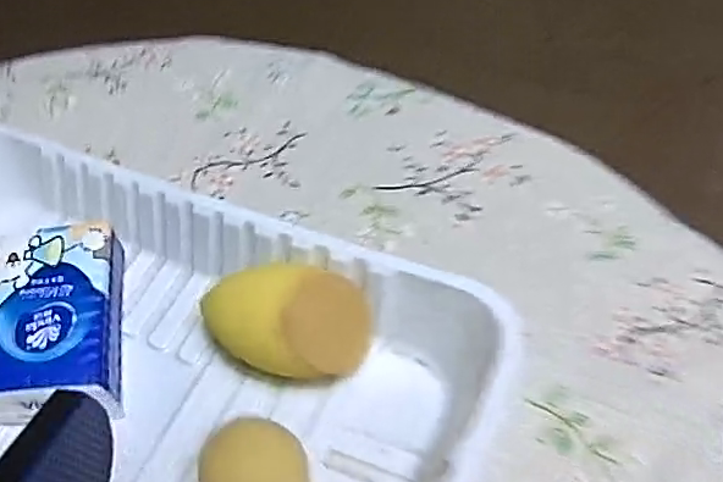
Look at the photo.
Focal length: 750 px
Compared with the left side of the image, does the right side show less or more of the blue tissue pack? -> Less.
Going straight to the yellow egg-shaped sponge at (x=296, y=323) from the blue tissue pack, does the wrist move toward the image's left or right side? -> Right.
